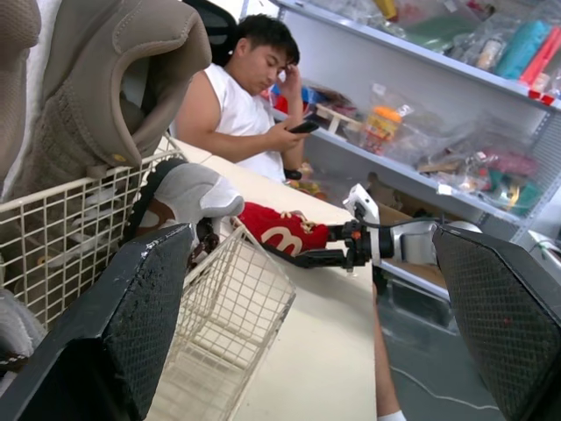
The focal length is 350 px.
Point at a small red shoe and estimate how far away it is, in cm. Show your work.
Location: (287, 232)
Opposite edges: (277, 253), (286, 213)
Size in the image = sqrt((286 - 277)^2 + (253 - 213)^2) = 41 px
Real size: about 6.4 cm
Depth = focal length * real size / size in the image = 350 * 6.4 / 41 = 54.6 cm
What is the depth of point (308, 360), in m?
0.382
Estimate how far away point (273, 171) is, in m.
1.120
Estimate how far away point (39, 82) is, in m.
0.188
